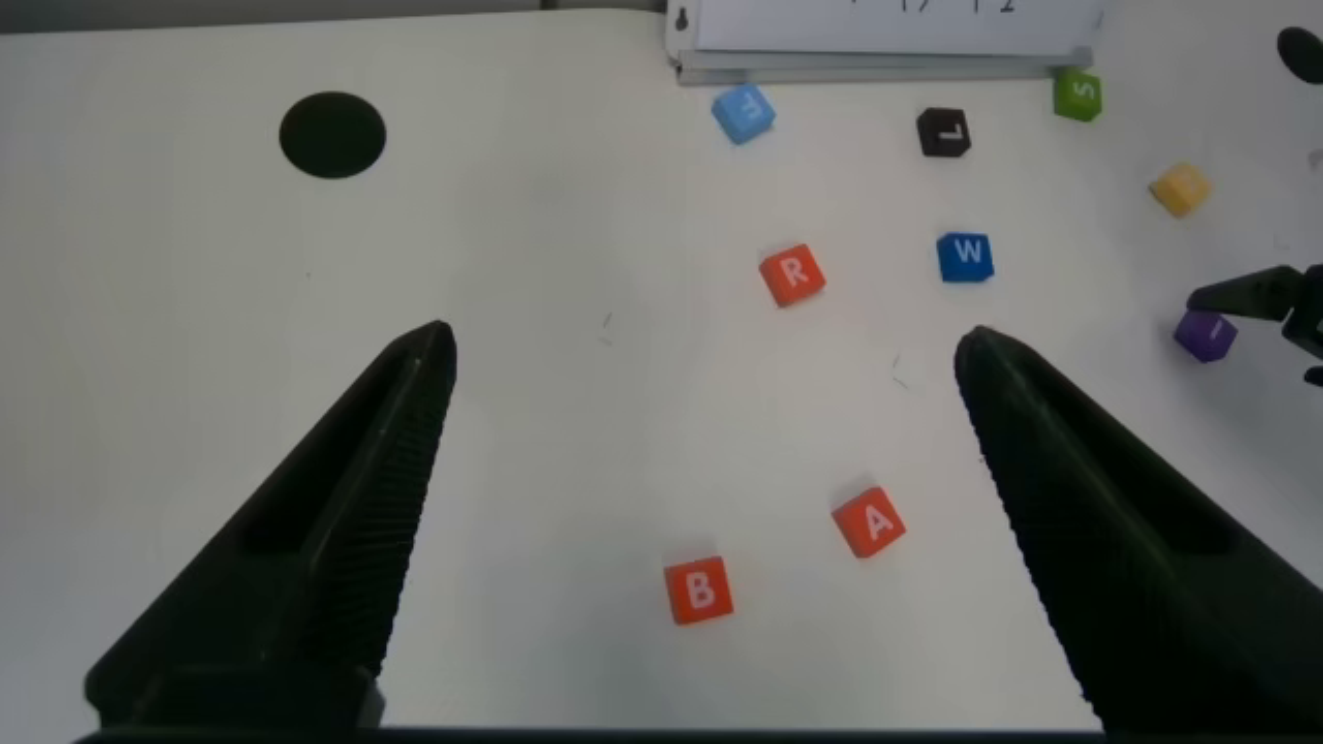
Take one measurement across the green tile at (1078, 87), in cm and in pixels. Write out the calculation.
Actual span ≈ 3.8 cm
Edges: (1078, 69), (1078, 120)
Span in the image = 120 − 69 = 51 px
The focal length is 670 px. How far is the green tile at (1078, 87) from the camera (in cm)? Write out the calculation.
Depth = focal length × actual span ÷ span in the image = 670 × 3.8 ÷ 51 = 49.9 cm
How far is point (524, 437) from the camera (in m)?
0.37
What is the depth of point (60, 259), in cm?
34.4
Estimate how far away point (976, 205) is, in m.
0.47
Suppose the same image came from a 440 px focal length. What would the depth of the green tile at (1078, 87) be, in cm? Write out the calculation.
Depth = focal length × actual span ÷ span in the image = 440 × 3.8 ÷ 51 = 32.8 cm
